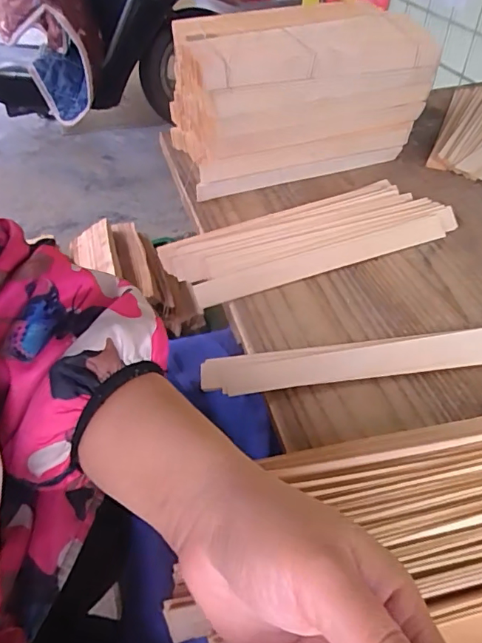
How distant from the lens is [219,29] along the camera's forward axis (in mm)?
515

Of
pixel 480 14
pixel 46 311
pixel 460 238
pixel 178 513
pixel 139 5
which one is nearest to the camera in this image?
pixel 178 513

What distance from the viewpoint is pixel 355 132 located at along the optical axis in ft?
1.76

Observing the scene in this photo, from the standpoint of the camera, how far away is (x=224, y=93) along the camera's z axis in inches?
18.07

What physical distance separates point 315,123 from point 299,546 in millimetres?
446

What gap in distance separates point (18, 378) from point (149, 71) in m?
1.60

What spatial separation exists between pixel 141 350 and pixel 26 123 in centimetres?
186.2

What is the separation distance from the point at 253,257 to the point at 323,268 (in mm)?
65

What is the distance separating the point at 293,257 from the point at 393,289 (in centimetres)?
9.3

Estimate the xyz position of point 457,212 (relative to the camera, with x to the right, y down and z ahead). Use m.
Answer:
(0.225, -0.114, 0.503)

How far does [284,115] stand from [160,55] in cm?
122.1

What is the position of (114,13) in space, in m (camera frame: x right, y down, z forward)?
(-0.366, -0.895, 1.401)

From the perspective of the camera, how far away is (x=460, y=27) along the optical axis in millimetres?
1143

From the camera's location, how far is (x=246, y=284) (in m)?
0.43

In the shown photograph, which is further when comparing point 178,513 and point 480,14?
point 480,14

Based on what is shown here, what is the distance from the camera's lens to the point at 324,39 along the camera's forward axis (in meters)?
0.48

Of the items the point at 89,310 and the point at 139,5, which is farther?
the point at 139,5

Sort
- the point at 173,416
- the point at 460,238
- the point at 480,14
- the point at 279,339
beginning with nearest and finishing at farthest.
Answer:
1. the point at 173,416
2. the point at 279,339
3. the point at 460,238
4. the point at 480,14

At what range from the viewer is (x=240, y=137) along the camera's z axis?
19.67 inches

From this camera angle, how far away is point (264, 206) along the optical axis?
1.715ft

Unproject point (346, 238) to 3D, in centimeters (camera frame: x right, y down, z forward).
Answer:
(10.0, -7.9, 46.5)

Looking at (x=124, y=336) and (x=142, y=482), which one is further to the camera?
(x=124, y=336)

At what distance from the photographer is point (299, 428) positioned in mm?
338
